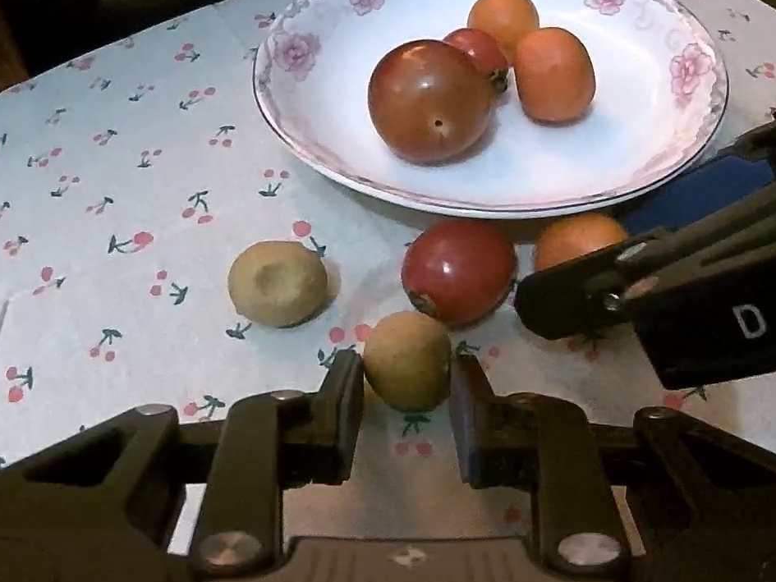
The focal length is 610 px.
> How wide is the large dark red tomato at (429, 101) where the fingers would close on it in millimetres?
42mm
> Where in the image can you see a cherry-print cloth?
(34, 230)
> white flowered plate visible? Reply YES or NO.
YES
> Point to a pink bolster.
No pink bolster in view, so I can't say.
